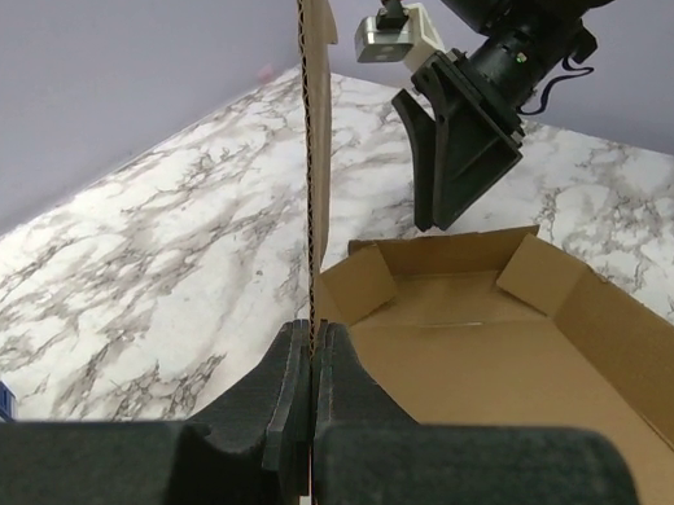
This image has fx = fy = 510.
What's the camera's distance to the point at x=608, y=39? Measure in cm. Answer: Its depth is about 65.7 cm.
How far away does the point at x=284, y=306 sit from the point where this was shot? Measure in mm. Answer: That's 477 mm.
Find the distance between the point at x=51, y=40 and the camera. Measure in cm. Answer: Looks like 55.9 cm.
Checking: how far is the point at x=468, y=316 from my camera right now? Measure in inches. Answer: It's roughly 17.9 in from the lens.
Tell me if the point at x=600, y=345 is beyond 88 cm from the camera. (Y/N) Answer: N
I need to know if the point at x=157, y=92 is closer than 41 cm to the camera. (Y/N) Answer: N
